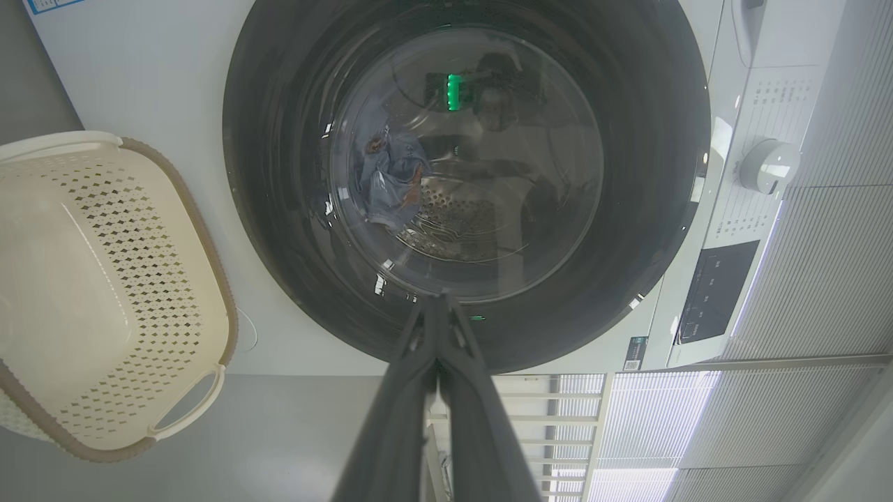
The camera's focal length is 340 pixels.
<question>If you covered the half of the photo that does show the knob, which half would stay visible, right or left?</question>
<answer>left</answer>
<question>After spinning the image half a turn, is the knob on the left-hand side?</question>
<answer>yes</answer>
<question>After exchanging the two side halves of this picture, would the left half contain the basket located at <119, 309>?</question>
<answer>no</answer>
